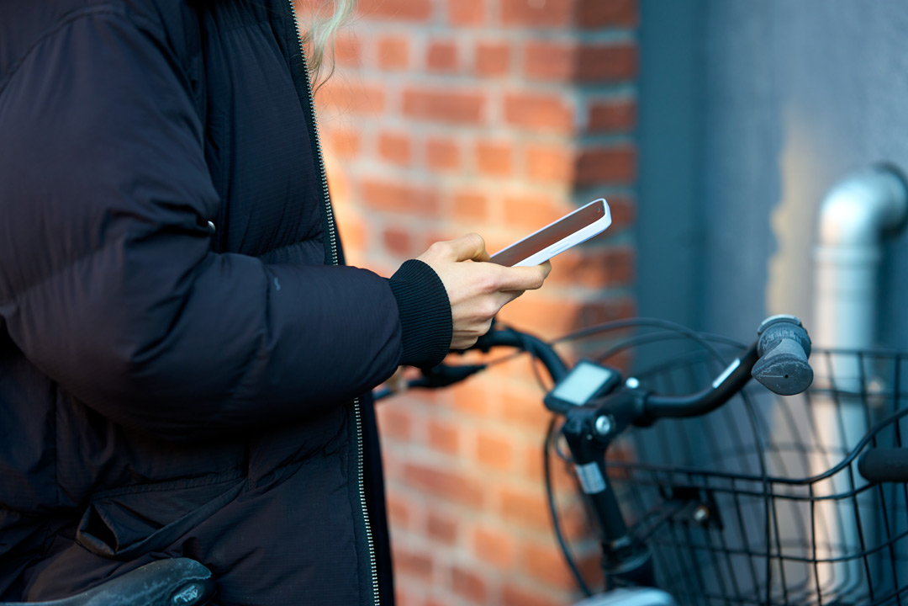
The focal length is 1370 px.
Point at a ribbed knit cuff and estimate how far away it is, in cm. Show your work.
Location: (422, 315)
Edges: (413, 259), (430, 366)
Apparent span = √((430 − 413)² + (366 − 259)²) = 108 px
Physical span ≈ 9.0 cm
Depth = focal length × physical span ÷ apparent span = 1370 × 9.0 ÷ 108 = 114.2 cm
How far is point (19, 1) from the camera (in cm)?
101.0
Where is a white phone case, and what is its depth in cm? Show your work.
Location: (566, 240)
Edges: (493, 259), (611, 214)
Apparent span = √((611 − 493)² + (259 − 214)²) = 126 px
Physical span ≈ 10.6 cm
Depth = focal length × physical span ÷ apparent span = 1370 × 10.6 ÷ 126 = 115.3 cm
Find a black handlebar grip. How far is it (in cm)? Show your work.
Location: (783, 355)
Edges: (780, 316), (786, 395)
Apparent span = √((786 − 780)² + (395 − 316)²) = 79 px
Physical span ≈ 6.1 cm
Depth = focal length × physical span ÷ apparent span = 1370 × 6.1 ÷ 79 = 105.8 cm
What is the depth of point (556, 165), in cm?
170.2
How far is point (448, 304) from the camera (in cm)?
113.9
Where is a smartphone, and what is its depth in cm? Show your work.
Location: (556, 236)
Edges: (494, 263), (610, 210)
Apparent span = √((610 − 494)² + (263 − 210)²) = 128 px
Physical span ≈ 10.8 cm
Depth = focal length × physical span ÷ apparent span = 1370 × 10.8 ÷ 128 = 115.6 cm
